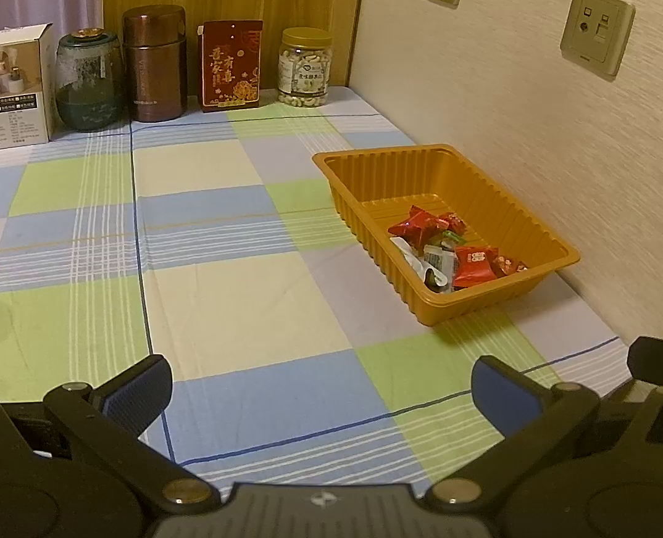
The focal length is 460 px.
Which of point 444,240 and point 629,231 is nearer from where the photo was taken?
point 629,231

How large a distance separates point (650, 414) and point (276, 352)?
346 millimetres

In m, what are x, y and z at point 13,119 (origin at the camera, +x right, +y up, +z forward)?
(-0.511, 0.235, 0.586)

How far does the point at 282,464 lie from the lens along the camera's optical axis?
0.316 metres

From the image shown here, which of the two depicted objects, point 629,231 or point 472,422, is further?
point 629,231

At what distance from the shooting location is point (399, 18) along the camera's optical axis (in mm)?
731

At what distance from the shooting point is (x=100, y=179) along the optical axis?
0.580m

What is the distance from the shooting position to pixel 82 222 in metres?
0.503

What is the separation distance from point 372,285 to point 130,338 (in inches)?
9.66

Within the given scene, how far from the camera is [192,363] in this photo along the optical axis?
0.376 m

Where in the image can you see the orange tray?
(463, 305)

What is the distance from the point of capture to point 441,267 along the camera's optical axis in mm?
473

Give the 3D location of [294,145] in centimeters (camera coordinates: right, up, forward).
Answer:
(-5.7, 19.4, 70.5)

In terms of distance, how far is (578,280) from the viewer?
19.77 inches

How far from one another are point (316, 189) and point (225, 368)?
0.310 meters

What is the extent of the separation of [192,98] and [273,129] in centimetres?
20.0

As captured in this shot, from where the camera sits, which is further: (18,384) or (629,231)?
(629,231)

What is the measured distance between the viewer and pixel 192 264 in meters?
0.472
